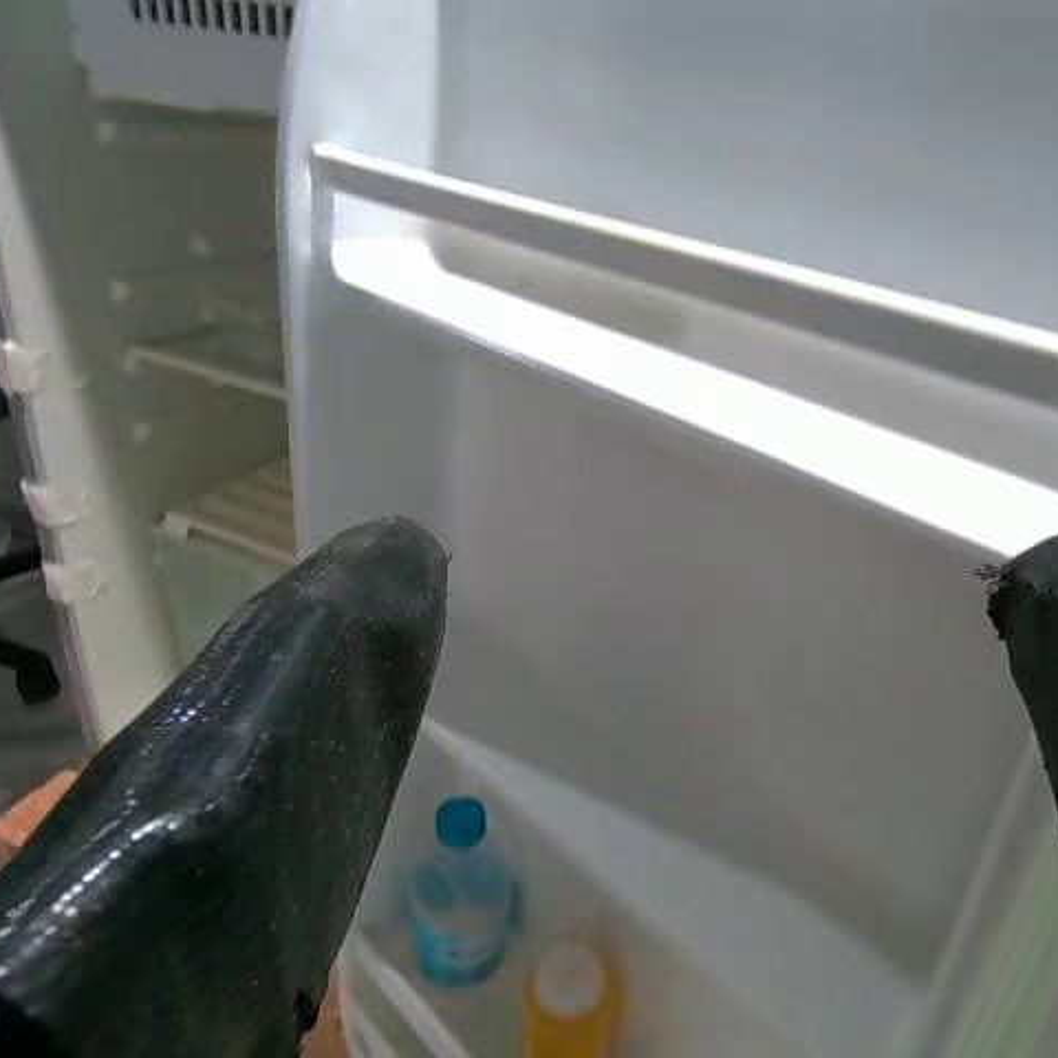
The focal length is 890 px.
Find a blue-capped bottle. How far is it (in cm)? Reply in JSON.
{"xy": [461, 898], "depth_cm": 52.2}
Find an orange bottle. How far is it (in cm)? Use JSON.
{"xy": [569, 1006], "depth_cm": 47.8}
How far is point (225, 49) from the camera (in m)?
0.607
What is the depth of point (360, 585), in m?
0.080
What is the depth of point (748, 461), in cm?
24.6
